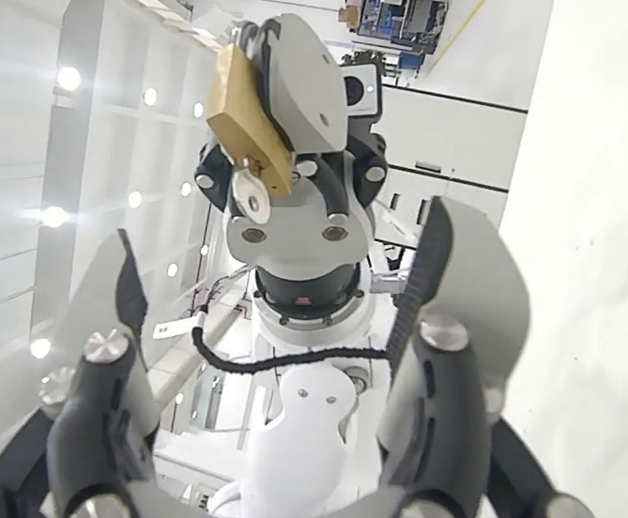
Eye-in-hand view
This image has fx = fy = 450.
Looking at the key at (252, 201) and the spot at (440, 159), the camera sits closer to the key at (252, 201).
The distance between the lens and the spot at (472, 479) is 0.08 m.
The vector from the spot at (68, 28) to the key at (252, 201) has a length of 5.22 m.
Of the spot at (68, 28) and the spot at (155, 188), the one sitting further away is the spot at (155, 188).
